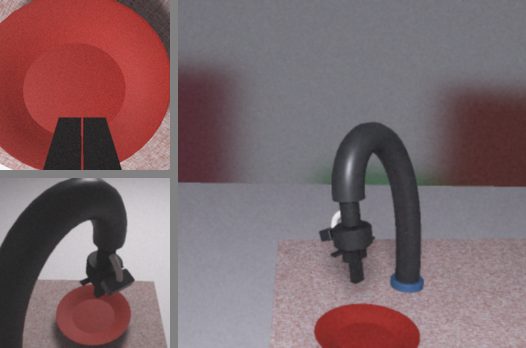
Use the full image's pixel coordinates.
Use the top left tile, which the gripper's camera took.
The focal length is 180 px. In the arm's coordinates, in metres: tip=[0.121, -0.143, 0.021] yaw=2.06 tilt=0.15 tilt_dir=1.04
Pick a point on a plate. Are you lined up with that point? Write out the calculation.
Plate: at (71, 76)
Where the gripper would land: (73, 69)
Gap right in the picture: about -0.002 m
Gap up in the picture: about -0.009 m
Picture right, in the arm's axes = (cos(yaw), sin(yaw)) = (cos(2.06), sin(2.06)) = (-0.470, 0.883)
Picture up, in the arm's axes = (-sin(yaw), cos(yaw)) = (-0.883, -0.470)
Move = gap right * picture right + gap up * picture up = -0.002 * (-0.470, 0.883) + (-0.009) * (-0.883, -0.470) = (0.009, 0.002) m
Goal = tip + move = (0.121, -0.143) + (0.009, 0.002) = (0.130, -0.141) m
Length of the move = sqrt(0.009^2 + 0.002^2) = 0.009 m
Lined up (within 0.02 m)? 0.009 < 0.02, so yes
